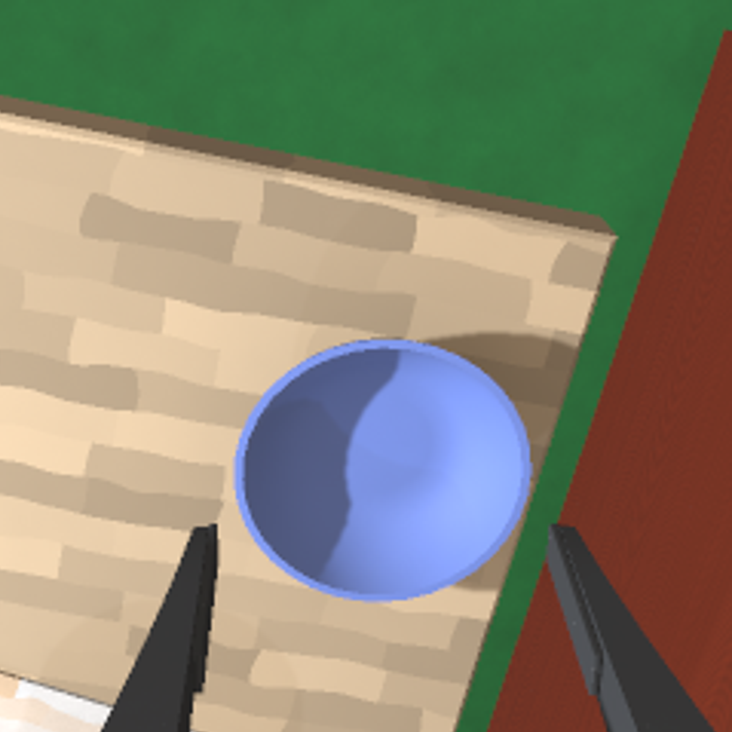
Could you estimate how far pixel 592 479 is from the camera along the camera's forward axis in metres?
1.411

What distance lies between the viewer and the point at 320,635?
47.0 cm

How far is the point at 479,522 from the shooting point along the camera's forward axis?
17.05 inches

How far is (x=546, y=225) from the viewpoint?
412mm

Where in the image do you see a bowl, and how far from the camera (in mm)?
(381, 470), 439 mm

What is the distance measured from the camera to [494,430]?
0.422 metres
